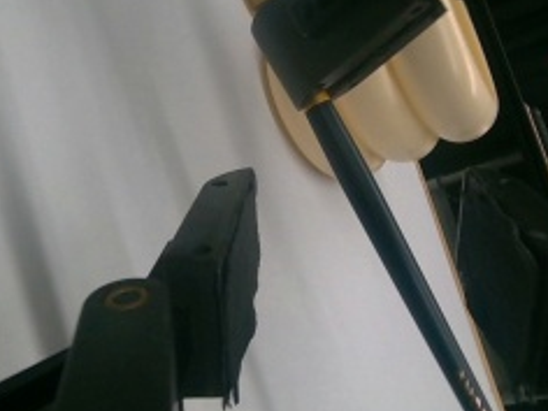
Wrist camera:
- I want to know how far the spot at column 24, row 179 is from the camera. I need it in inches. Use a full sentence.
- The spot at column 24, row 179 appears at a camera distance of 5.4 inches.
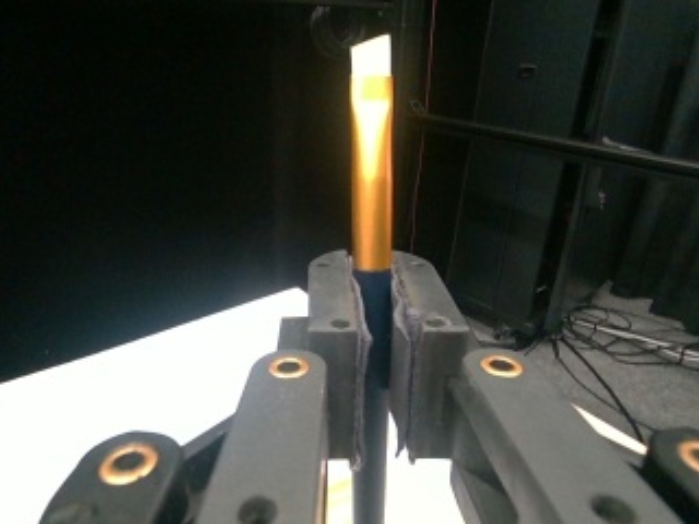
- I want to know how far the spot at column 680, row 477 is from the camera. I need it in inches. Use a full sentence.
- The spot at column 680, row 477 appears at a camera distance of 2.0 inches.
